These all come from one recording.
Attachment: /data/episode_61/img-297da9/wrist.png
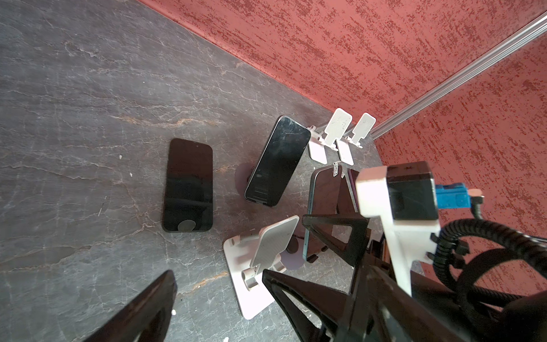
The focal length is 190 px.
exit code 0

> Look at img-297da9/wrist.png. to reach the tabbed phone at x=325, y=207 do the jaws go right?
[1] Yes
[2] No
1
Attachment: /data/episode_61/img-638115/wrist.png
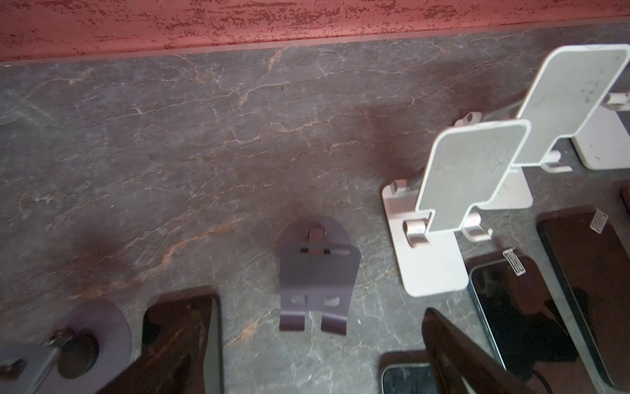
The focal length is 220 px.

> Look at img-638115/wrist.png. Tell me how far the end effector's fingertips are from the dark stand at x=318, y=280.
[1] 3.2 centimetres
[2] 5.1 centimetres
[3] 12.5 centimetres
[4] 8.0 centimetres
4
